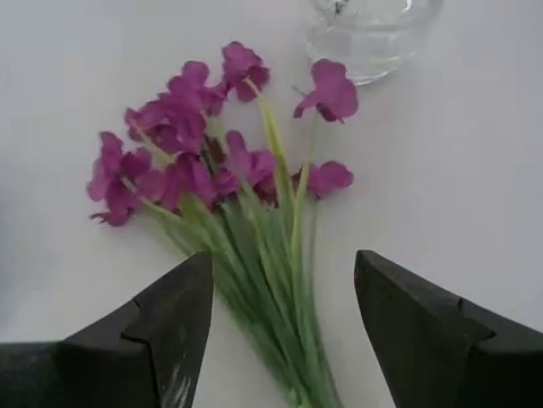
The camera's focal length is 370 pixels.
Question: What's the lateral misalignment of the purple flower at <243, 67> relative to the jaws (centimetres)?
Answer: Left 1.5 centimetres.

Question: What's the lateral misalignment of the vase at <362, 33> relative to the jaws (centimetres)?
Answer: Right 4.6 centimetres.

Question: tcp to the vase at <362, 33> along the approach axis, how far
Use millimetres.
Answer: 109 millimetres.

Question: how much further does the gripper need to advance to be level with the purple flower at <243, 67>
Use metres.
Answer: 0.146 metres.

